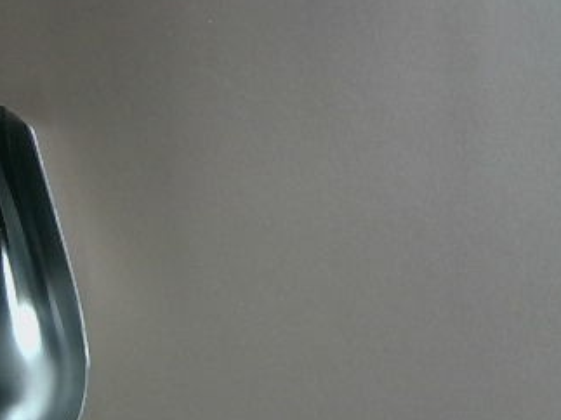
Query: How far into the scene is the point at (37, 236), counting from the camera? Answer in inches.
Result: Approximately 11.6 in.
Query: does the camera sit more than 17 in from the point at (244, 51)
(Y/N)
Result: N
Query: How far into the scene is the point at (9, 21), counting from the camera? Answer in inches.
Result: I'd say 11.7 in.
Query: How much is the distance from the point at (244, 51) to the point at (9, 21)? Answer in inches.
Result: Around 3.6 in, point to point.
